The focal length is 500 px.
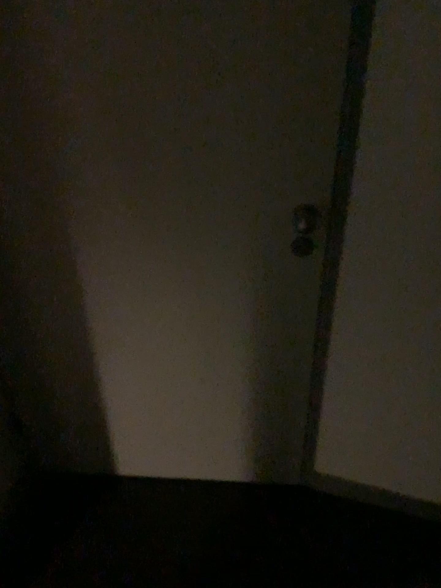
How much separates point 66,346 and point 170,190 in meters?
0.60

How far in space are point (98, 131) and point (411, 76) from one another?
0.65 meters

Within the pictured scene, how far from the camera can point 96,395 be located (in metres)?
1.56

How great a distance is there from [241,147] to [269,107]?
4.0 inches

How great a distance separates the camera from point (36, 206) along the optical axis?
1.21 m

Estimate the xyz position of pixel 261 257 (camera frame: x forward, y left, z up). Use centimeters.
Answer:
(124, -11, 8)

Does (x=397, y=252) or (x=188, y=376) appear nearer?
(x=397, y=252)

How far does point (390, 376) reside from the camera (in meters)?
1.37

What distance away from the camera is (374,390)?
1.41m

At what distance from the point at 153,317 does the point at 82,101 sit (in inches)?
22.8

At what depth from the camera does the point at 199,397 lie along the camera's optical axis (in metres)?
1.52

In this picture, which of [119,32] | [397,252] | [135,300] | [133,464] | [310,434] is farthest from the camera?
[133,464]

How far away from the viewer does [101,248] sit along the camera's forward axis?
49.6 inches

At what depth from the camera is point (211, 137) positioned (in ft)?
3.56

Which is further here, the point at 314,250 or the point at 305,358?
the point at 305,358

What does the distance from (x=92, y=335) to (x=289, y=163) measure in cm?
73

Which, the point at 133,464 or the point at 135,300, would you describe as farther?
the point at 133,464

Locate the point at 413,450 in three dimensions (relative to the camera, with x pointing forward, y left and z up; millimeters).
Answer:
(1482, -577, -484)

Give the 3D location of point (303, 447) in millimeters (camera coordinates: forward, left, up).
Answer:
(1617, -271, -520)

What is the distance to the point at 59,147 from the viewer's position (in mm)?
1124

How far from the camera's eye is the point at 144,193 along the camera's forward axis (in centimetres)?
117

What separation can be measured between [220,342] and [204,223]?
0.37m

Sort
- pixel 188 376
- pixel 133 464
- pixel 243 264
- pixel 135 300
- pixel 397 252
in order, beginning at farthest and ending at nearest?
pixel 133 464 → pixel 188 376 → pixel 135 300 → pixel 243 264 → pixel 397 252
